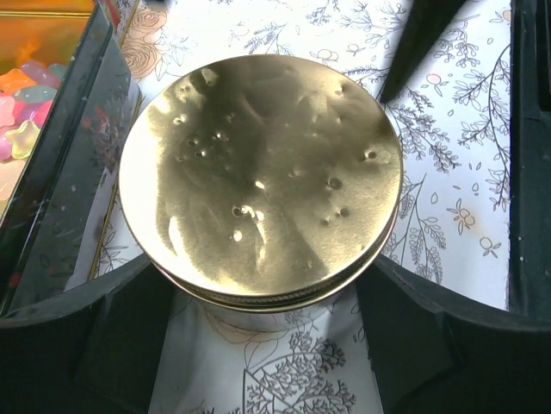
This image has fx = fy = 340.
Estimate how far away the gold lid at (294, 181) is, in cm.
9.5
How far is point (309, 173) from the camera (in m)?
0.093
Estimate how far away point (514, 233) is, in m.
0.160
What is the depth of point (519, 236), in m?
0.160
